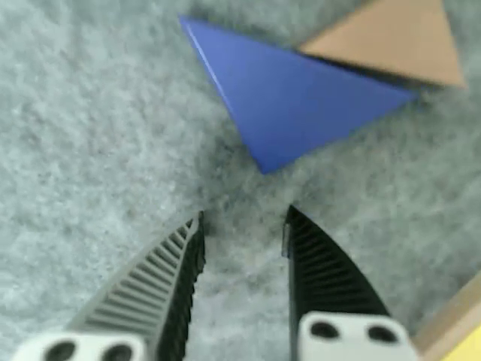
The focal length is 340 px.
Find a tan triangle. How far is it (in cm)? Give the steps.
Pixel: (391, 37)
Edge pixels: (311, 37), (454, 43)
Size in pixels = sqrt((454 - 311)^2 + (43 - 37)^2) = 143 px
Real size: about 3.8 cm
Depth = focal length * real size / size in pixels = 340 * 3.8 / 143 = 9.0 cm
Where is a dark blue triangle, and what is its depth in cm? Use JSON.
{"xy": [294, 105], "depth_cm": 9.6}
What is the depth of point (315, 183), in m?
0.113
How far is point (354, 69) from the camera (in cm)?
9.8
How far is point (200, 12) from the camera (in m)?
0.091
